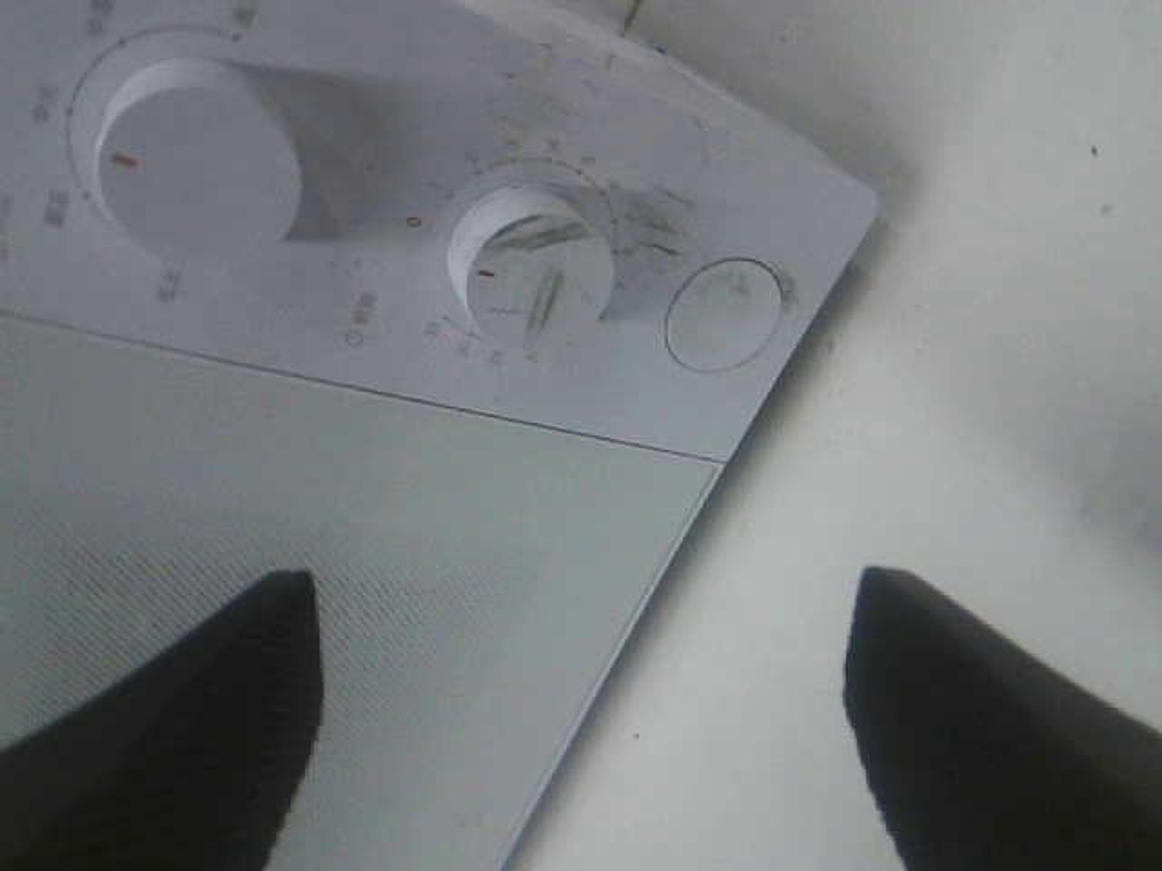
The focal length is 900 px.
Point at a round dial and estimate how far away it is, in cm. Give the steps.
Position in the image: (531, 264)
Opposite edges: (467, 213), (589, 328)
Size in the image = √((589 - 467)² + (328 - 213)²) = 168 px
Actual size ≈ 3.9 cm
Distance = focal length × actual size / size in the image = 900 × 3.9 / 168 = 20.9 cm
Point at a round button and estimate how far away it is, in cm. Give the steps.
Position in the image: (723, 316)
Opposite edges: (679, 361), (770, 270)
Size in the image = √((770 - 679)² + (361 - 270)²) = 129 px
Actual size ≈ 3.5 cm
Distance = focal length × actual size / size in the image = 900 × 3.5 / 129 = 24.4 cm
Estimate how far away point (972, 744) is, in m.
0.09
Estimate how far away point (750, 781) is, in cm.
27.1
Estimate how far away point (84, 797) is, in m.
0.07
